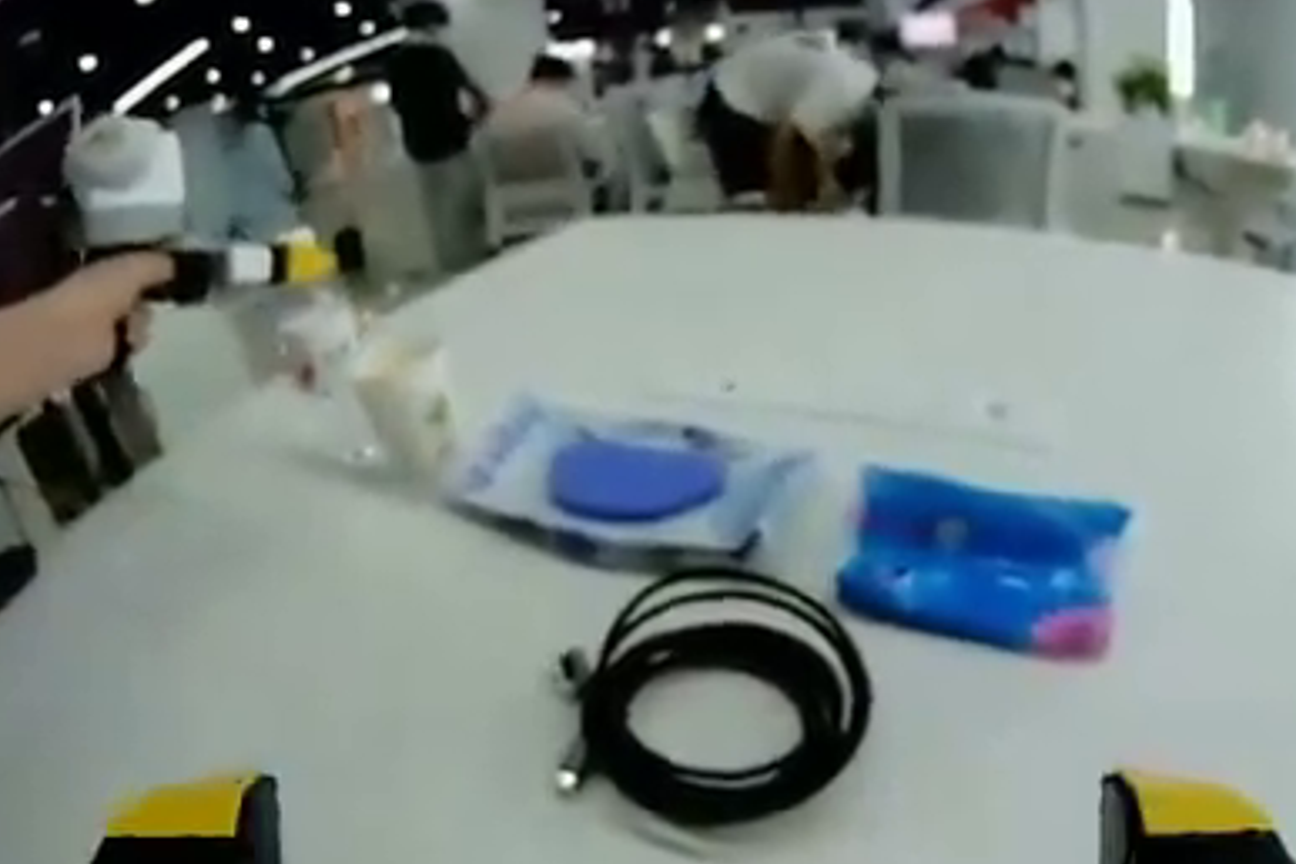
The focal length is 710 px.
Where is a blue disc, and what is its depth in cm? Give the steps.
Location: (607, 480)
Edge pixels: (550, 480), (725, 480)
Size in pixels = 725 - 550 = 175 px
True size ≈ 10.2 cm
Depth = focal length · true size / size in pixels = 710 · 10.2 / 175 = 41.4 cm
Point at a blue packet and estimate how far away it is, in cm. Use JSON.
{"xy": [956, 557], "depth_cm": 30.5}
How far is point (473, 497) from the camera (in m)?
0.41
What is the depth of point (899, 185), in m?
1.77
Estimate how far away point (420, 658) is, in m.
0.31
